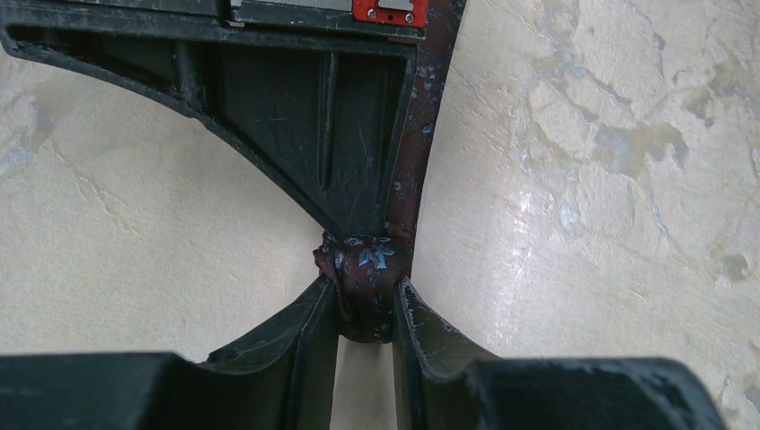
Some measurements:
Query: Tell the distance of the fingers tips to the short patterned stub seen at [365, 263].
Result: That's about 1.1 cm.
